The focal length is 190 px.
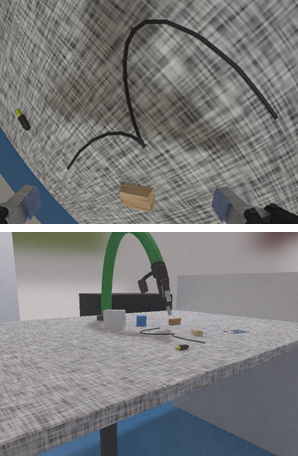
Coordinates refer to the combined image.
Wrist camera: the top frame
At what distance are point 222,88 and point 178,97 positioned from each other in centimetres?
3.8

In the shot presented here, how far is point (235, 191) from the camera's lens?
6.64 inches

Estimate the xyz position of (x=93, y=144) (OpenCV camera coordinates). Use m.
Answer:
(-0.067, 0.040, 0.222)

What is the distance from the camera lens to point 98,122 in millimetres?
203

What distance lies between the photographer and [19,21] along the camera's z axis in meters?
0.194

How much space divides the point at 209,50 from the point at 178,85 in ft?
0.125

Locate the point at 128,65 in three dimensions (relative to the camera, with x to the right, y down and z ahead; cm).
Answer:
(-1.8, -4.1, 16.3)

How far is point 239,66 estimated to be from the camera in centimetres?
12.8

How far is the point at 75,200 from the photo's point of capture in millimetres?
309

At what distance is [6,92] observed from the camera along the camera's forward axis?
0.273 metres

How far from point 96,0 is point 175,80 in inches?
3.98

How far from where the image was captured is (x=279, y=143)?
0.135 m

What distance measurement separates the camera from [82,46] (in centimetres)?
17.3

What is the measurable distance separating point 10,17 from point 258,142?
336mm

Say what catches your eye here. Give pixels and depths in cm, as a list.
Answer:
- block (137,196): 20.1 cm
- plug (22,120): 26.0 cm
